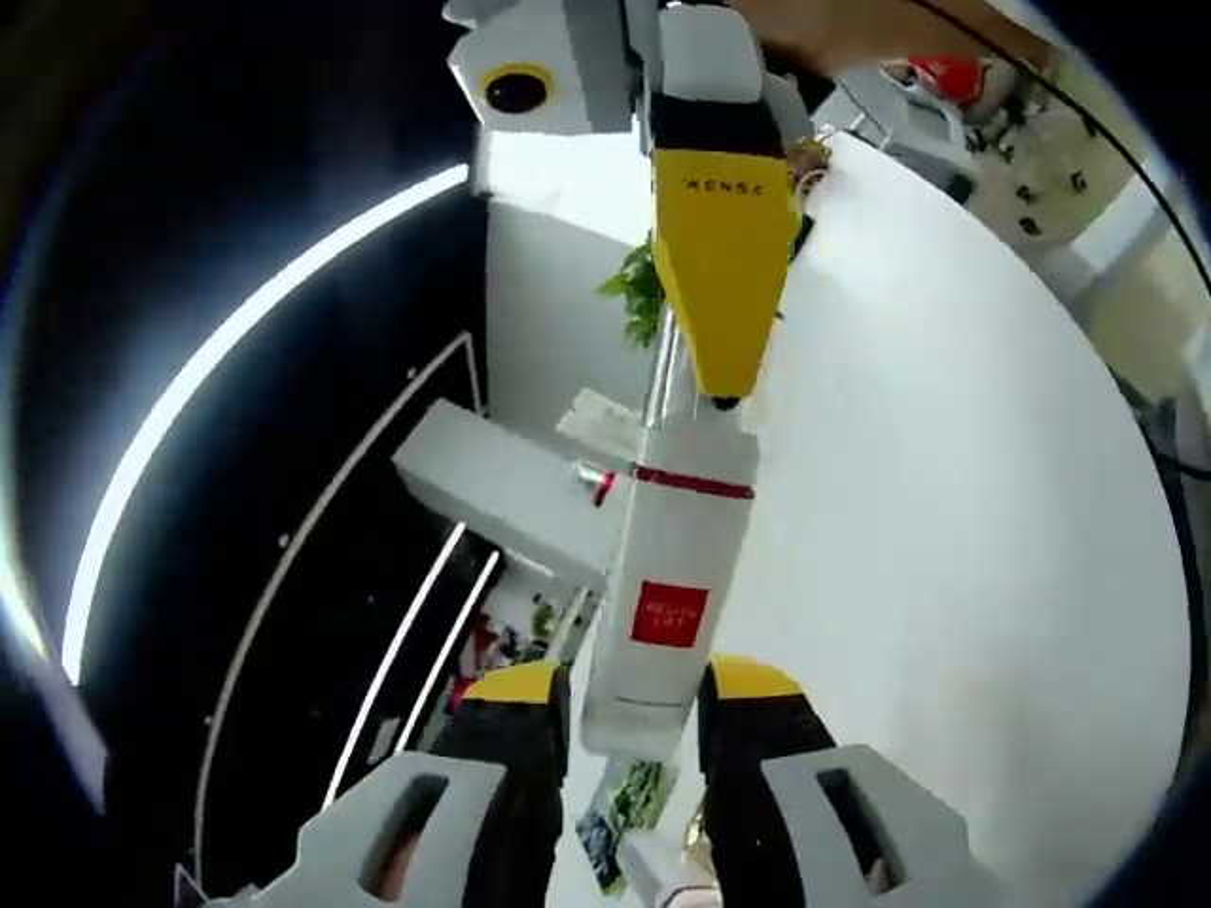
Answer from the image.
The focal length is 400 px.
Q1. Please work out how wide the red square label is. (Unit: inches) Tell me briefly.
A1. It measures about 0.6 in.

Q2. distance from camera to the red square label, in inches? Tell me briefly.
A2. Its depth is about 3.3 in.

